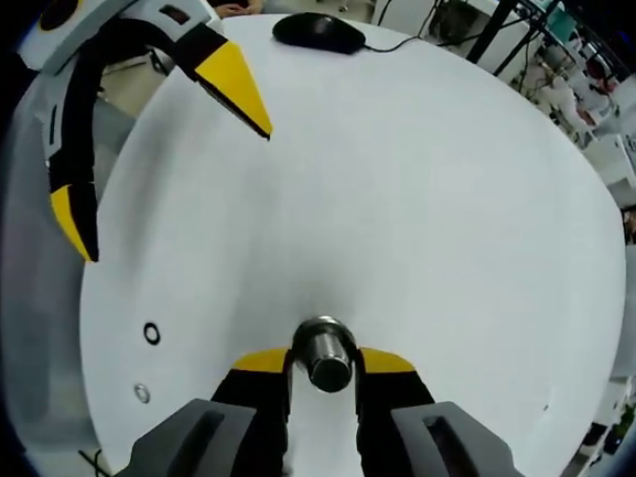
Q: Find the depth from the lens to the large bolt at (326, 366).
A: 8.3 centimetres
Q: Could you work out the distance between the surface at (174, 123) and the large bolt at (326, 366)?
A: 23.6 centimetres
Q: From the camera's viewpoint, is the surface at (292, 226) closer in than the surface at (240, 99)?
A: nope
